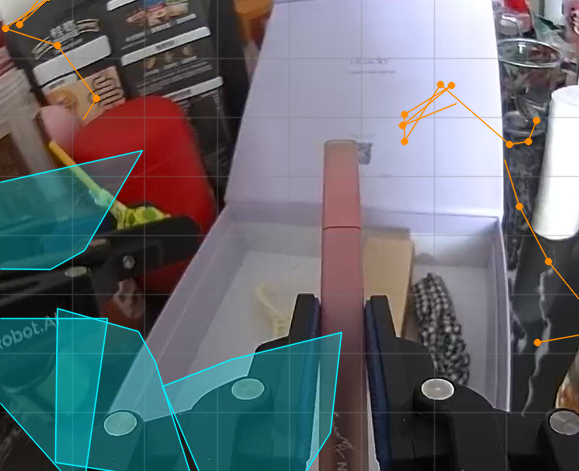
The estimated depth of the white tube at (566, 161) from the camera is 10.5 inches.
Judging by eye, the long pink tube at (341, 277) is 4.9 inches from the camera.
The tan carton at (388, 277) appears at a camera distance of 10.7 inches.
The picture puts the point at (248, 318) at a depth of 13.0 inches.
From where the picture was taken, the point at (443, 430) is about 2.8 inches away.
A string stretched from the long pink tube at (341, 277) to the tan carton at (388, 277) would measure 6.1 inches.
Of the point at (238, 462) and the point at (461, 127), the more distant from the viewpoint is the point at (461, 127).
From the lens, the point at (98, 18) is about 12.6 inches away.
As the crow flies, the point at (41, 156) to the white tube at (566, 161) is 14.9 inches.
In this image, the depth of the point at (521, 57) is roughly 16.2 inches.
